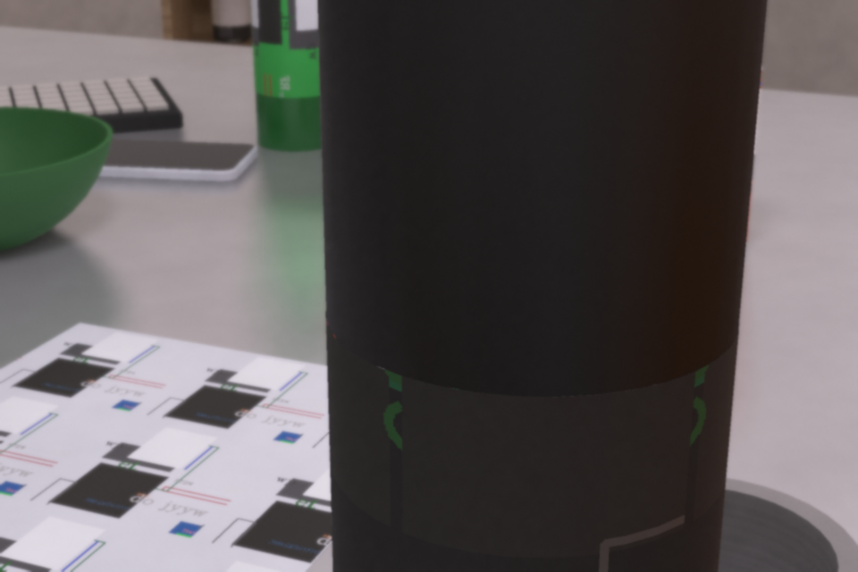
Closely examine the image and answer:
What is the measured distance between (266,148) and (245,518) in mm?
531

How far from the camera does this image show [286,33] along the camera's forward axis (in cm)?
97.1

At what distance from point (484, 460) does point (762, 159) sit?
2.515ft

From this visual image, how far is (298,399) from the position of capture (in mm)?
611

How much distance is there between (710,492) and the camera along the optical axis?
28.4 centimetres

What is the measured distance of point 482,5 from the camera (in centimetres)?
23.2

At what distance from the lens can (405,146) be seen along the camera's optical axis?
0.247m

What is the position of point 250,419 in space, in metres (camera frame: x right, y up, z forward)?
(-0.077, -0.058, 0.593)

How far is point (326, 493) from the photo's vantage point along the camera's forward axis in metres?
0.533

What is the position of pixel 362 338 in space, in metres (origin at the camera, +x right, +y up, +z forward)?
(-0.013, -0.010, 0.270)

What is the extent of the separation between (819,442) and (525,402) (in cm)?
35.2

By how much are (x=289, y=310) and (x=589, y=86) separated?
489 millimetres

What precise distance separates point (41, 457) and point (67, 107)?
56.3cm

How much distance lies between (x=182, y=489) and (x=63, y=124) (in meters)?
0.406

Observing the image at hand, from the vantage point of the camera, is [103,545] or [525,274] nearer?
[525,274]

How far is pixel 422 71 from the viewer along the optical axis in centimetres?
24.0

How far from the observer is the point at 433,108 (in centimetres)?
24.1

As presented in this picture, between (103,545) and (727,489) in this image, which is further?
(103,545)

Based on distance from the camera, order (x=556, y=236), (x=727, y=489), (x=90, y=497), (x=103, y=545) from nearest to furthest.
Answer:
(x=556, y=236) → (x=727, y=489) → (x=103, y=545) → (x=90, y=497)

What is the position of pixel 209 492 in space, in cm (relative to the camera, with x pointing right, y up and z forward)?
(-8.5, -8.0, 53.4)

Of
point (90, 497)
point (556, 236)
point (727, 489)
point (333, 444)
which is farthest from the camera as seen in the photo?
point (90, 497)

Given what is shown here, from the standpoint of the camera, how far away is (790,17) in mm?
3350
